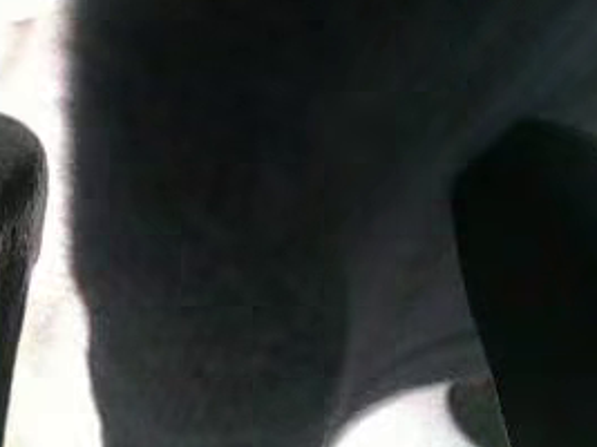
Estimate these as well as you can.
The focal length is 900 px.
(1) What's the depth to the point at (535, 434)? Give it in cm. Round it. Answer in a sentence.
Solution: From where the picture was taken, the point at (535, 434) is about 9 centimeters away.
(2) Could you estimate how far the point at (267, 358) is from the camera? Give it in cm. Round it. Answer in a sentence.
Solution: The distance between the lens and the point at (267, 358) is 9 centimeters.
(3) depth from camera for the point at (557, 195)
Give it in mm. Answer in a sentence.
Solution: The z-distance from the camera to the point at (557, 195) is 85 millimeters.
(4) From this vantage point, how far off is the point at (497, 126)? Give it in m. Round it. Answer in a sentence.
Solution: The distance from the camera to the point at (497, 126) is 0.09 meters.
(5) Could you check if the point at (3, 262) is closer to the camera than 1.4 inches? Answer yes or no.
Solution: No.
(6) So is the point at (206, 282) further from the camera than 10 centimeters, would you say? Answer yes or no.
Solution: No.
